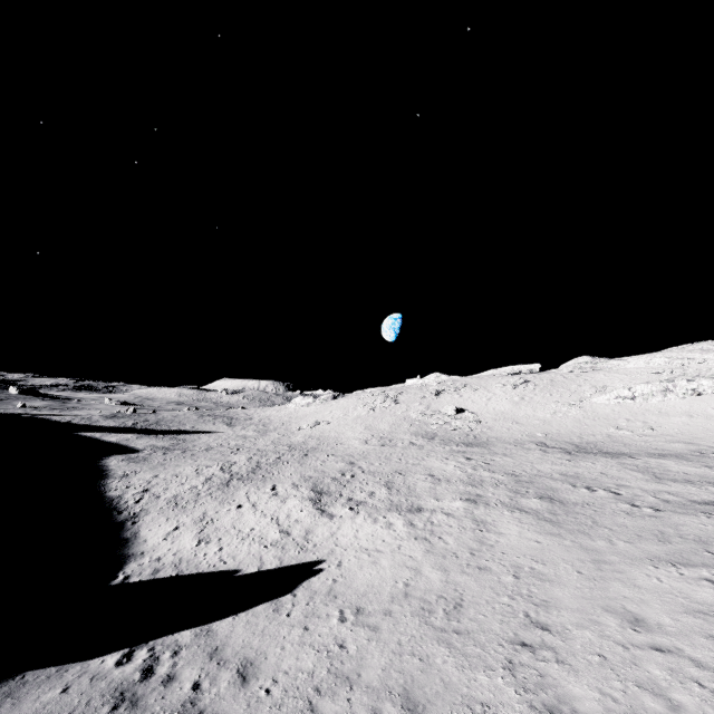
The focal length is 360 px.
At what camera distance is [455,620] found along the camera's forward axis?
9.83 m

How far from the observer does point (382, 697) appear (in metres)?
7.30

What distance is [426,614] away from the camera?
10.4 m

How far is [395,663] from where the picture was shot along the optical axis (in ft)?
27.3

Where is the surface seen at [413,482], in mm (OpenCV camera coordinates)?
(3977, 8860, 25203)

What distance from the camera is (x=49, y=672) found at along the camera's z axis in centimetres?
930

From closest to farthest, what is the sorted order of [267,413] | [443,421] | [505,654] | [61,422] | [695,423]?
1. [505,654]
2. [695,423]
3. [443,421]
4. [61,422]
5. [267,413]

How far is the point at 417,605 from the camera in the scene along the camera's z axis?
10953 millimetres

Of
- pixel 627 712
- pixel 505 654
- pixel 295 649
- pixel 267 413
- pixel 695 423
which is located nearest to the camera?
pixel 627 712

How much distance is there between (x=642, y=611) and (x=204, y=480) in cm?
2857

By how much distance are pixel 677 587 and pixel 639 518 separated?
6174mm

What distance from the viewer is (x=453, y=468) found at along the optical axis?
27734 mm

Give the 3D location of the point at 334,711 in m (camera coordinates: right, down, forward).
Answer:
(-0.46, 7.05, 7.11)

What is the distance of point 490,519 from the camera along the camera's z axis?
1742cm

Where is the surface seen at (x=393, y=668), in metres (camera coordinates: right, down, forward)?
(0.83, 7.11, 8.14)

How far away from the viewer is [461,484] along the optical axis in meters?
23.4

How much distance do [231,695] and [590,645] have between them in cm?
812

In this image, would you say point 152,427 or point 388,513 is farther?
point 152,427

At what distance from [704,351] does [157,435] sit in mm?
82919

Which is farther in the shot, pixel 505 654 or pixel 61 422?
pixel 61 422

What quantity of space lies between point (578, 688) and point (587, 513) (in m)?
11.6

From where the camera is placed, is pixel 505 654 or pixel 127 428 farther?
pixel 127 428

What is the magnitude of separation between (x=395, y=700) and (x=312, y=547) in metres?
10.5
